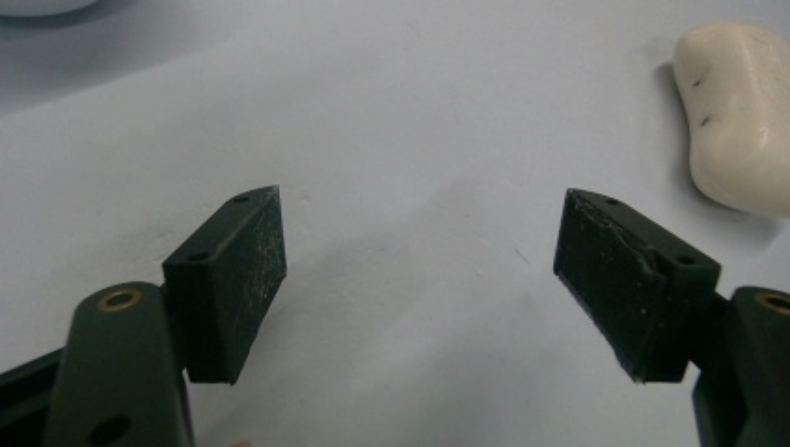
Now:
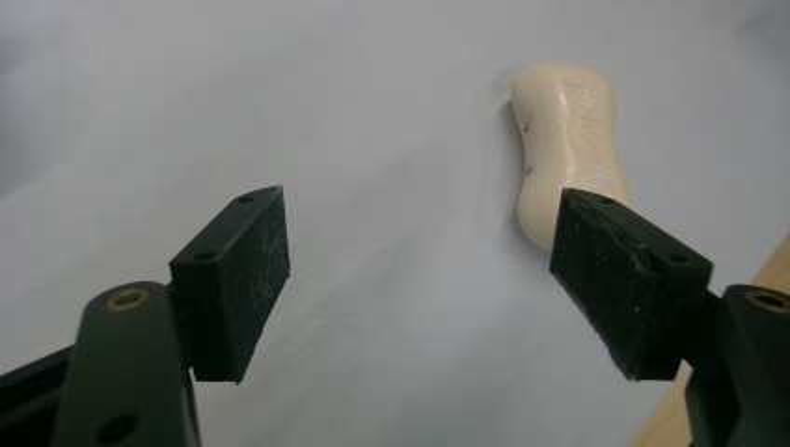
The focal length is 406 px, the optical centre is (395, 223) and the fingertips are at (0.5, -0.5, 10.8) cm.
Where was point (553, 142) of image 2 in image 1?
[739, 91]
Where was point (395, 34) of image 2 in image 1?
out of view
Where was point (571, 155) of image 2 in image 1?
[764, 103]
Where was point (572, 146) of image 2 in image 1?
[764, 94]
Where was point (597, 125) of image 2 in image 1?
[786, 79]
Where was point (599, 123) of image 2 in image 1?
[789, 79]
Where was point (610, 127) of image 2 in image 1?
out of view
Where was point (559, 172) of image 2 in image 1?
[752, 119]
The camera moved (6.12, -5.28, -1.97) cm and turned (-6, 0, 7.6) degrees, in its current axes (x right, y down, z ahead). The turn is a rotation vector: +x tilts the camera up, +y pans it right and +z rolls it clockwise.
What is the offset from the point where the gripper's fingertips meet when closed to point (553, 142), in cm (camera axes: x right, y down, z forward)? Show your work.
Match in image 1: (739, 91)
Lens distortion: small
Corrected for the turn = (739, 91) rotated by (6, 0, -7.6) degrees = (731, -5)
Disparity in x = 731 - 553 = 178 px
Pixels from centre = 731 - 395 = 336 px
Depth = (focal length * move right - pixels from centre * move ahead) / disparity = (406 * 6.12 - 336 * (-1.97)) / 178 = (2484.72 - (-661.92)) / 178 = 3146.64 / 178 = 17.7 cm
Right of the camera = (x - centre x) * depth / focal length = (553 - 395) * 17.7 / 406 = 6.9 cm
Down from the camera = (y - centre y) * depth / focal length = (142 - 223) * 17.7 / 406 = -3.5 cm
Offset = (right, down, depth) - fingertips = (6.9, -3.5, 17.7) - (0.5, -0.5, 10.8) = (6.4, -3.0, 6.9) cm
If I closed now, would that point be between the fingertips? no
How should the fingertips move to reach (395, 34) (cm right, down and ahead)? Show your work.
Match in image 1: out of view, so can't triangulate
Depth ~ 21.1 cm
Right of the camera = (x - centre x) * depth / focal length = (395 - 395) * 21.1 / 406 = 0.0 cm
Down from the camera = (y - centre y) * depth / focal length = (34 - 223) * 21.1 / 406 = -9.8 cm
Offset = (right, down, depth) - fingertips = (0.0, -9.8, 21.1) - (0.5, -0.5, 10.8) = (-0.5, -9.3, 10.3) cm
If I closed now, would that point be between the fingertips? no
